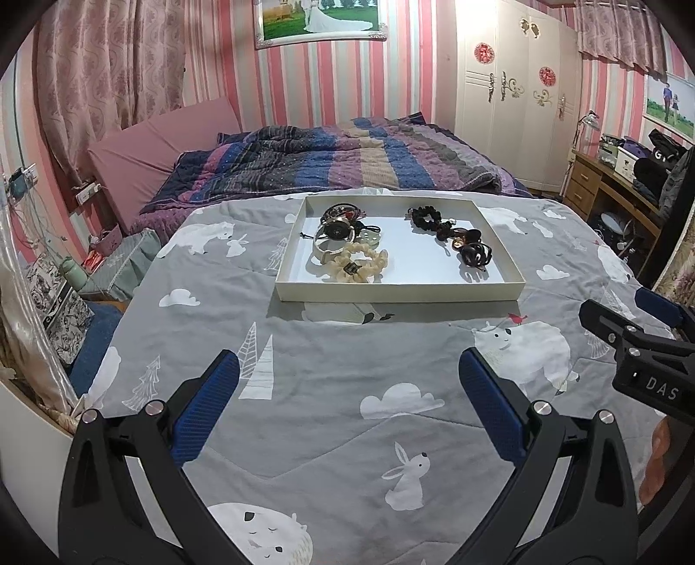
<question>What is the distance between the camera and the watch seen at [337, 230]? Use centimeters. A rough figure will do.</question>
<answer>42 cm</answer>
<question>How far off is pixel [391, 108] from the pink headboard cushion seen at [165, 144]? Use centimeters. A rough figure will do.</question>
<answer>226 cm</answer>
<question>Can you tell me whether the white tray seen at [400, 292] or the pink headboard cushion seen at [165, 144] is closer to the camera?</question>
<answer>the white tray</answer>
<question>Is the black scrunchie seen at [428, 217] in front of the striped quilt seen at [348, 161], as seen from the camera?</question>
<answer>yes</answer>
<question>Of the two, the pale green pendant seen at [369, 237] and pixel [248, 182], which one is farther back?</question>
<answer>pixel [248, 182]</answer>
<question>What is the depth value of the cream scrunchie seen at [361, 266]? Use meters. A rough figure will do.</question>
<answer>0.37 m</answer>
